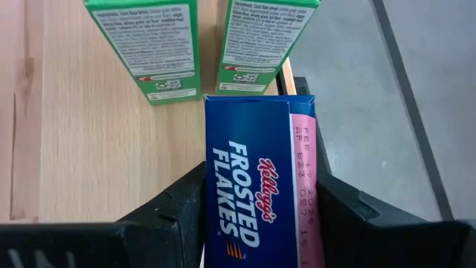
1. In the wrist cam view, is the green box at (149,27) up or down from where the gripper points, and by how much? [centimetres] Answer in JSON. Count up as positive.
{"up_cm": 6.2}
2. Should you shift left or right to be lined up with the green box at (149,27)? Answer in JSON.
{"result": "left"}
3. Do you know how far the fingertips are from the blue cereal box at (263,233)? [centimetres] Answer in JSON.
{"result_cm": 3.7}
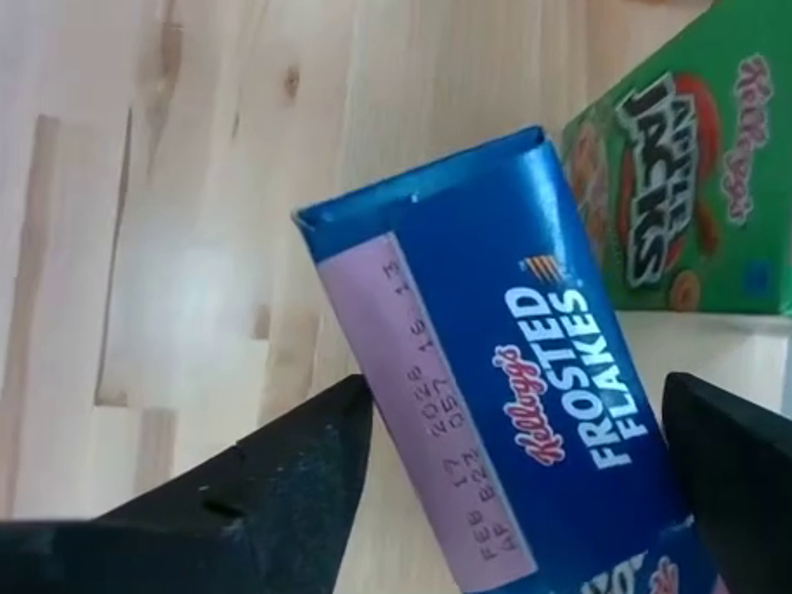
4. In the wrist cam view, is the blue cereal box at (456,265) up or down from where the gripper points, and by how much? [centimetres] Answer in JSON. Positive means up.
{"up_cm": 3.3}
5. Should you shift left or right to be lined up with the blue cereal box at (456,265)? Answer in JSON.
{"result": "left"}
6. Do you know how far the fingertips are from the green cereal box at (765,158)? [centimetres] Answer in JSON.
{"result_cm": 6.6}
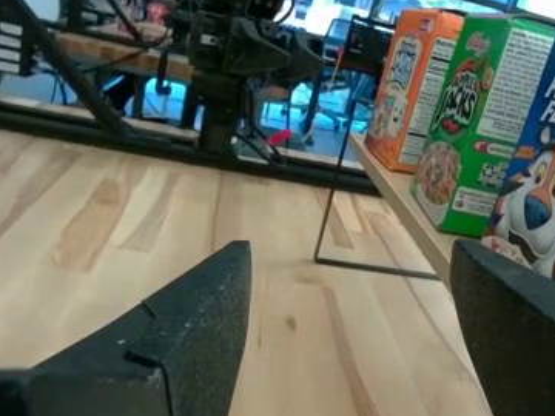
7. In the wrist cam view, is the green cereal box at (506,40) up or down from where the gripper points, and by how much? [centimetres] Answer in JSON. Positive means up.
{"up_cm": 3.2}
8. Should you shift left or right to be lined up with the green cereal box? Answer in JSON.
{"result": "right"}
